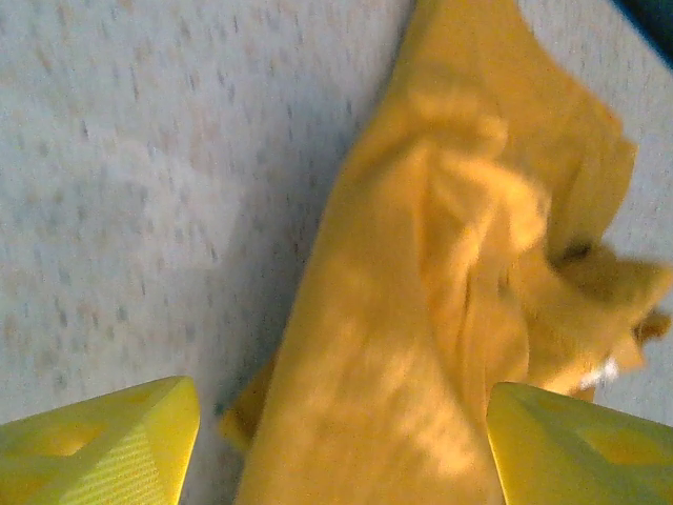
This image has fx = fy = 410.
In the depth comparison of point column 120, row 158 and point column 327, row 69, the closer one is point column 120, row 158.
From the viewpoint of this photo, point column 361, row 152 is 6.2 inches away.
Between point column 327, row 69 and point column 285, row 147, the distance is 1.5 inches.
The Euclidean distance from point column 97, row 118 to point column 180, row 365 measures 3.5 inches.
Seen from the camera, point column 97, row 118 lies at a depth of 5.0 inches.
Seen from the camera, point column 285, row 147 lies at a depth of 6.3 inches.
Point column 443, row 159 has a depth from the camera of 6.4 inches.
